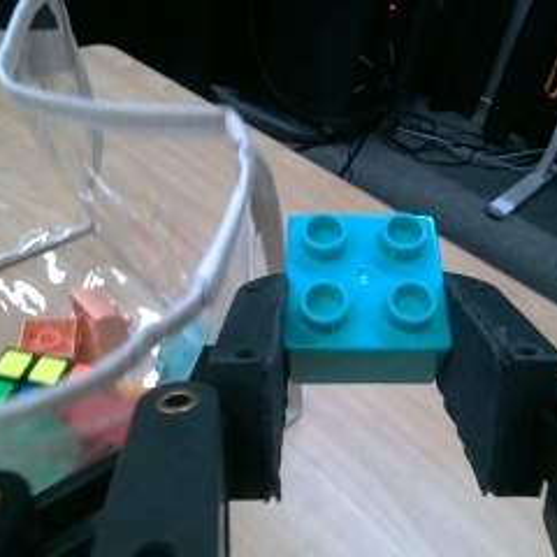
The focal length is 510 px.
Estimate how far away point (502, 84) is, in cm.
190.5
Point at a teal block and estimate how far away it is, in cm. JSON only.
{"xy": [367, 335], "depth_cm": 8.3}
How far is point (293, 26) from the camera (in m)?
1.554
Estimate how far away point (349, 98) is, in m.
1.694
